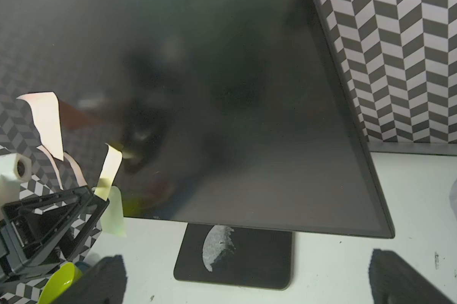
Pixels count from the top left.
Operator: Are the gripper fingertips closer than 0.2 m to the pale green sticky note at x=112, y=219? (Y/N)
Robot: N.
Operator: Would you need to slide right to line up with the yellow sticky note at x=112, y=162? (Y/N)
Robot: N.
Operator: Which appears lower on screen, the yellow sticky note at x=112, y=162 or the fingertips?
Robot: The fingertips.
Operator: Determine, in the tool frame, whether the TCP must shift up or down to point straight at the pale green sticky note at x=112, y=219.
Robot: down
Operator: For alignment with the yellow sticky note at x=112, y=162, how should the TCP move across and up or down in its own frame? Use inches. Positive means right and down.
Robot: -5.3, 3.9
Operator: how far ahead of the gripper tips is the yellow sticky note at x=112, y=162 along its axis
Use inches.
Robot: 7.4
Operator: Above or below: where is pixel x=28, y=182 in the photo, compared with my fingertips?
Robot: Above.
